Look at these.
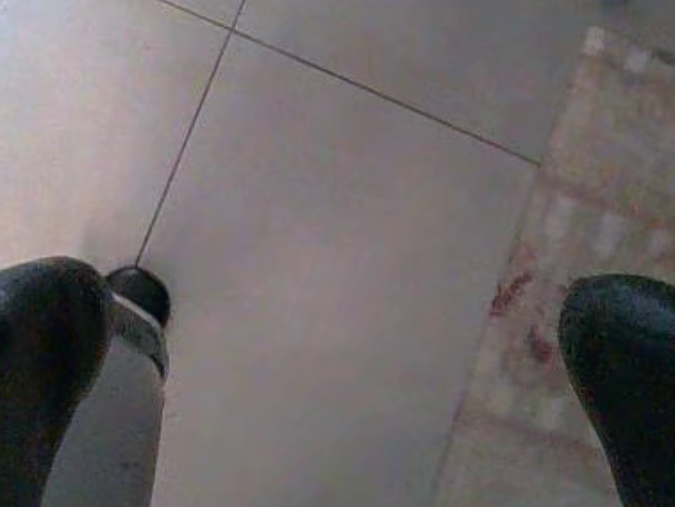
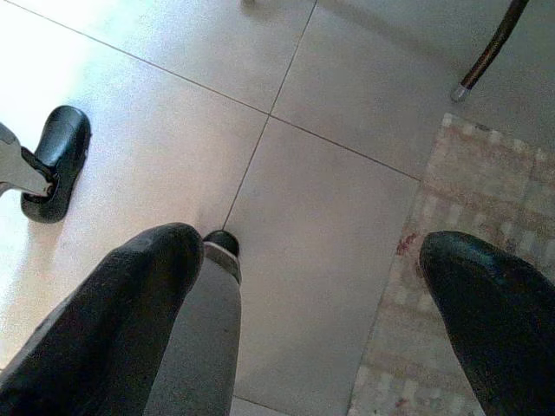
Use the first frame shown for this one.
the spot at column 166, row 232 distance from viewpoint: 23.9 in.
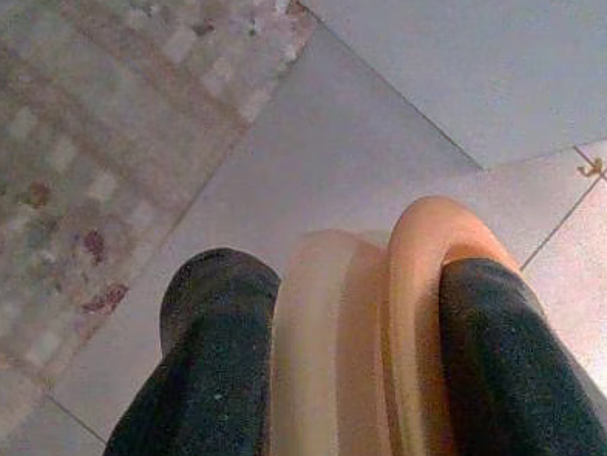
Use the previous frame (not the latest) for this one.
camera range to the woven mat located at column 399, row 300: 25.6 in.
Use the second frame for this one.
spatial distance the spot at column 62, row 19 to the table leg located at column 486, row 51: 28.1 in.
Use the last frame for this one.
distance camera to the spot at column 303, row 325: 3.0 in.
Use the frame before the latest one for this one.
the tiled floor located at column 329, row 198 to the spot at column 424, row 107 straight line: 9.7 in.
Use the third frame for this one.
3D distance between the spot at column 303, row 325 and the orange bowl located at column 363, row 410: 0.5 in.
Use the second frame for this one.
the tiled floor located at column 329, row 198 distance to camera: 24.9 in.
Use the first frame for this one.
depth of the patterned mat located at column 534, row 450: 27.5 in.
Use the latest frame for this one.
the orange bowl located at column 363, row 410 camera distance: 2.7 in.
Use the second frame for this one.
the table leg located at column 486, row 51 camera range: 22.7 in.
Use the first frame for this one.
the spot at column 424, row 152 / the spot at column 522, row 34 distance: 5.6 in.
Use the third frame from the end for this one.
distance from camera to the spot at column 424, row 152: 25.6 in.
